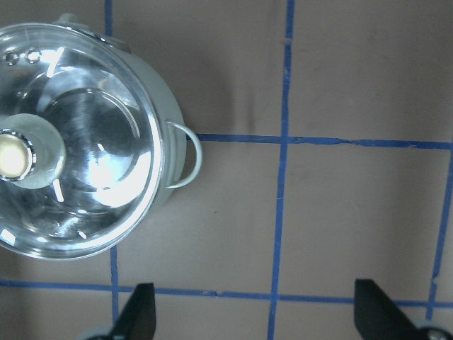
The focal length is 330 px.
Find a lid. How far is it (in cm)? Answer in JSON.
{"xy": [65, 78], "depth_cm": 39.0}
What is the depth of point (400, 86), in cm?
43.9
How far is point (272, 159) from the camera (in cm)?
46.1
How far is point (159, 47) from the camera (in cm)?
44.1
